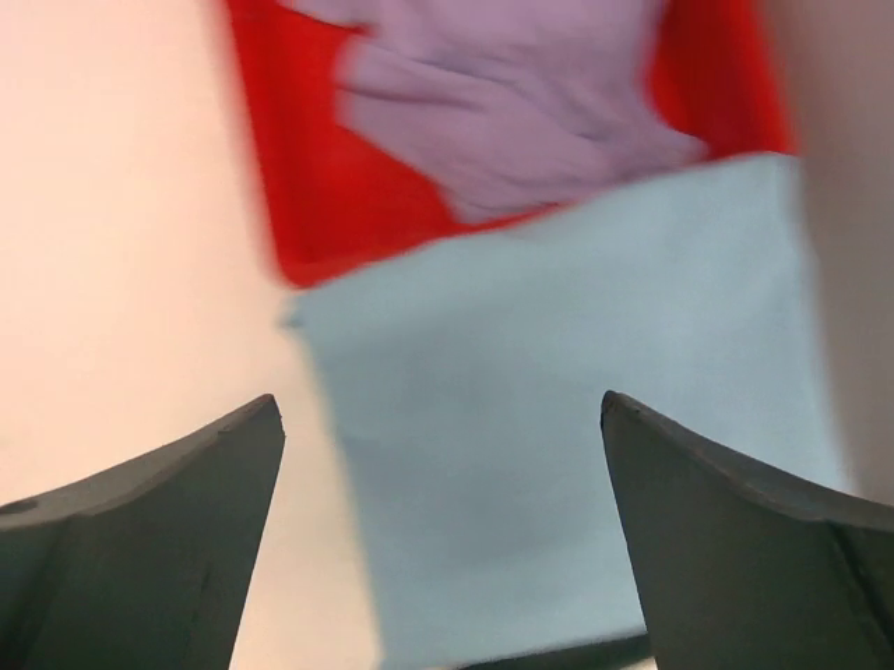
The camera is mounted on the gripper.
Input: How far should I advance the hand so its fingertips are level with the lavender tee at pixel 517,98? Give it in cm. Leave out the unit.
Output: 25.0
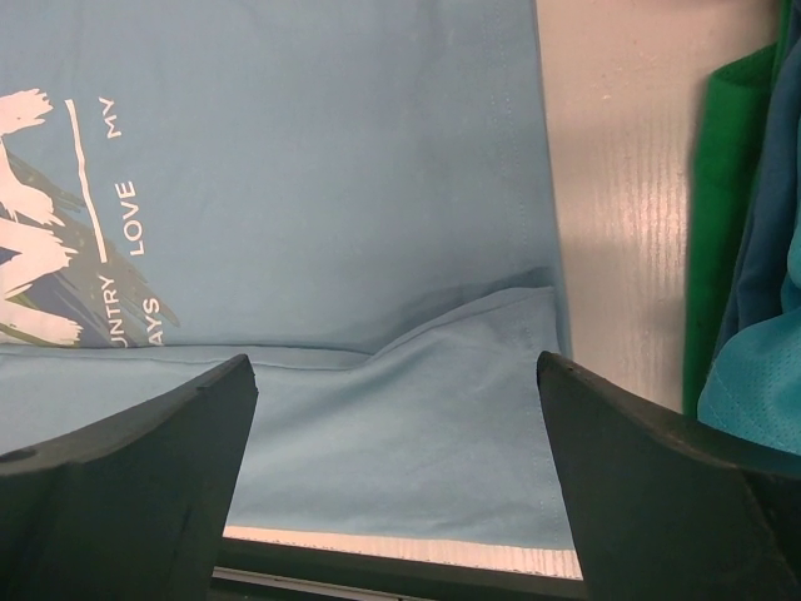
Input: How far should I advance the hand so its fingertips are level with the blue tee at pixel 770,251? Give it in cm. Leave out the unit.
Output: 3.4
